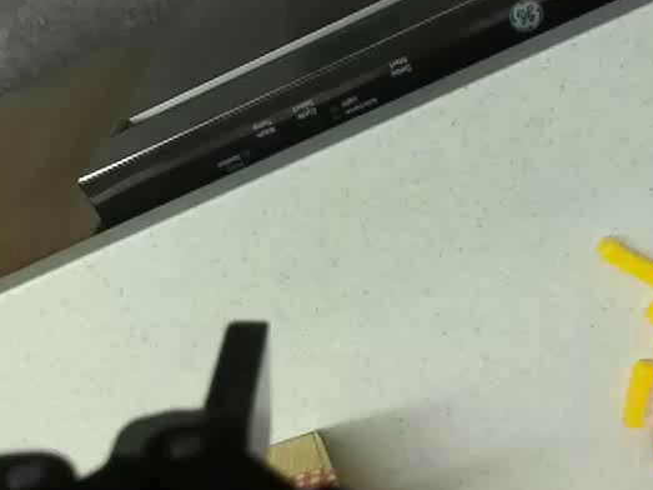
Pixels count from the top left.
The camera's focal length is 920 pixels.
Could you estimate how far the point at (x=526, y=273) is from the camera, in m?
around 0.594 m
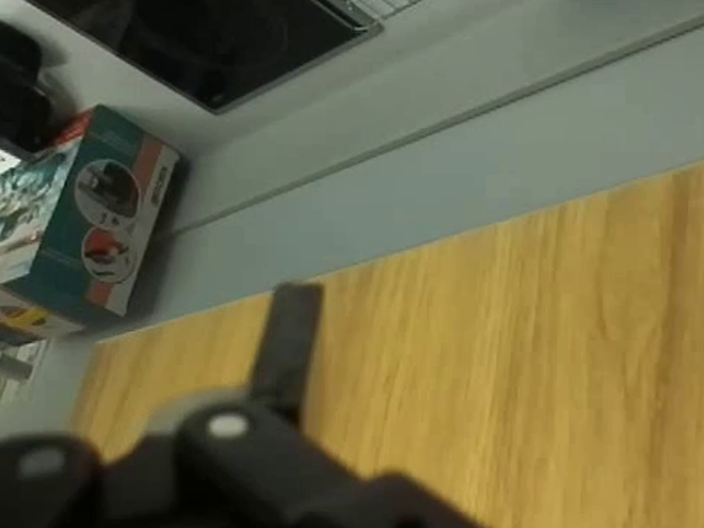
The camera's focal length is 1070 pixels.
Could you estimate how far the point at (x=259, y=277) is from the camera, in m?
around 1.201 m
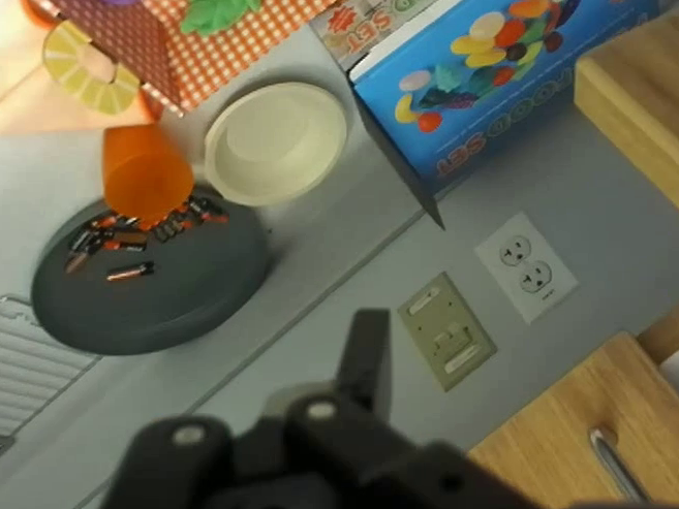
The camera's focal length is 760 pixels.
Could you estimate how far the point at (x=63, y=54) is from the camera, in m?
around 0.568 m
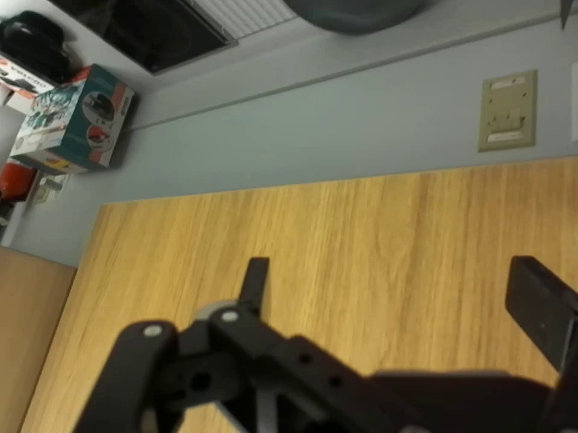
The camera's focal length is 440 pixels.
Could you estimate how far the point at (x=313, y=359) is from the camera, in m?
around 0.091 m
